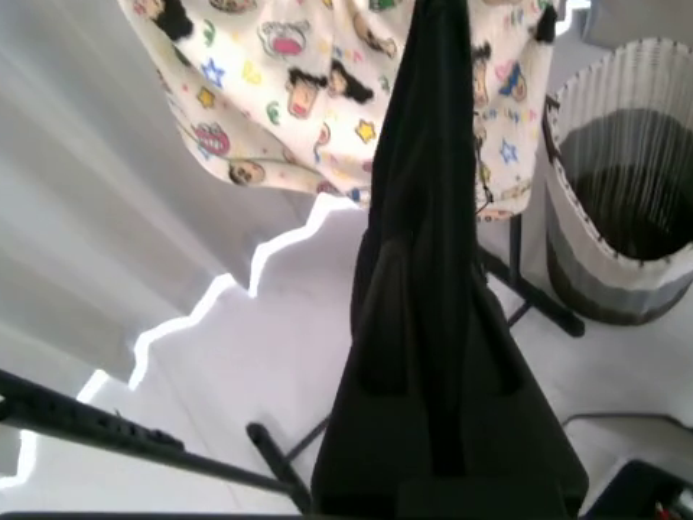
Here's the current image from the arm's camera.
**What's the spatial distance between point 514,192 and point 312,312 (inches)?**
30.5 in

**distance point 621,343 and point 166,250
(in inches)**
42.9 in

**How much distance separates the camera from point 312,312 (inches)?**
49.4 in

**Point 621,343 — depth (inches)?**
39.1 in

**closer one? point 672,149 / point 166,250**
Point 672,149

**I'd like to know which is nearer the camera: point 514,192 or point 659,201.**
Point 514,192

